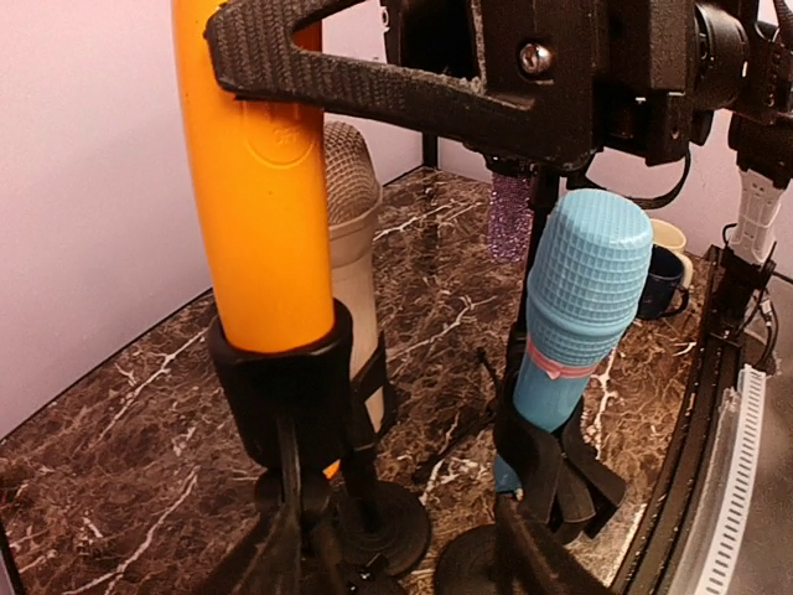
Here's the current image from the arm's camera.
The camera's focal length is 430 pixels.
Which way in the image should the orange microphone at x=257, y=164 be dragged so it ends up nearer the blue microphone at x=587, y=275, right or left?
right
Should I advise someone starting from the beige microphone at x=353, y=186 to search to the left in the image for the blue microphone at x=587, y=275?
no
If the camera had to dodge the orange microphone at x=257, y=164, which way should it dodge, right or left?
right
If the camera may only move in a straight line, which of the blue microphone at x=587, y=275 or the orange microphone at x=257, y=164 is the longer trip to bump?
the blue microphone
